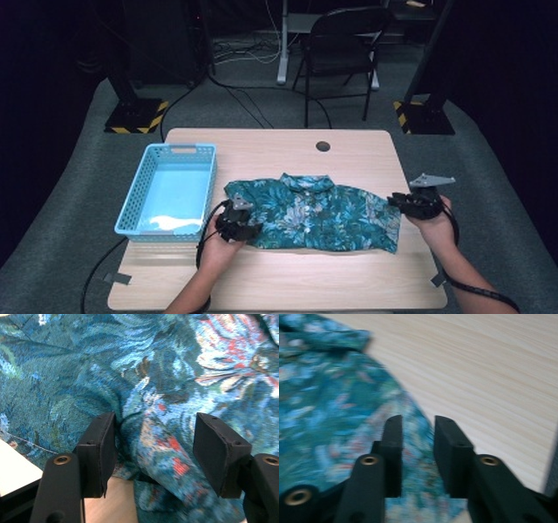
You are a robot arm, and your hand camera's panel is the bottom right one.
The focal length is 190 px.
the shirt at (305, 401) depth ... 0.195 m.
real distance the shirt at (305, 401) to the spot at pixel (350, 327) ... 0.148 m.
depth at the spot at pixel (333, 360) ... 0.227 m.
